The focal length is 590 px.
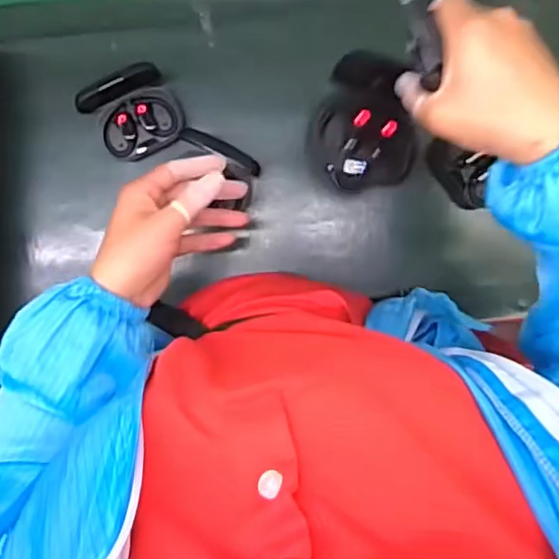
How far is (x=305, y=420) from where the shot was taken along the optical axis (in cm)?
26.7

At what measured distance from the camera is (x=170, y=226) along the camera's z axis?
0.42 m

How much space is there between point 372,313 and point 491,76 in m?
0.23

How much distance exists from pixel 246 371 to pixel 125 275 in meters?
0.15

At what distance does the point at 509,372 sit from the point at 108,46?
533 mm

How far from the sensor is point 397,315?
517 millimetres

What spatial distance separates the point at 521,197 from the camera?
35.3cm

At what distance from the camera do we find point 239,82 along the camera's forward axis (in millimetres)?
653

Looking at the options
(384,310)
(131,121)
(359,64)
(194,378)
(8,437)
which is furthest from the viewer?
(131,121)

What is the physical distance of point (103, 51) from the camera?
63.3 centimetres

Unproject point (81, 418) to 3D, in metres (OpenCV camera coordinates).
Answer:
(-0.132, 0.093, 0.397)

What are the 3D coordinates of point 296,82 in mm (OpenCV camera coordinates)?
(19, -213, 643)

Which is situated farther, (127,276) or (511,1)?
(511,1)

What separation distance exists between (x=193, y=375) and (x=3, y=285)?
1.382 feet

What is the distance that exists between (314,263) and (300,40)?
23.5 centimetres

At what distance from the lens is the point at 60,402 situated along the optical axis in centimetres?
39.1

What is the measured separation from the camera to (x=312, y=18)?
0.61m

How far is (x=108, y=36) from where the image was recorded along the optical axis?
62.9 cm

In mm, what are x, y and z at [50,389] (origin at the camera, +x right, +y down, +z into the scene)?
(-150, 72, 389)

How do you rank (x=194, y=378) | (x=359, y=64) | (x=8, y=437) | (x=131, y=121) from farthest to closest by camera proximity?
1. (x=131, y=121)
2. (x=359, y=64)
3. (x=8, y=437)
4. (x=194, y=378)

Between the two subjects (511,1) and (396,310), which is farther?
(511,1)

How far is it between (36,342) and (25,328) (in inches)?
0.61

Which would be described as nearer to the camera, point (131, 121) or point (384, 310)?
point (384, 310)
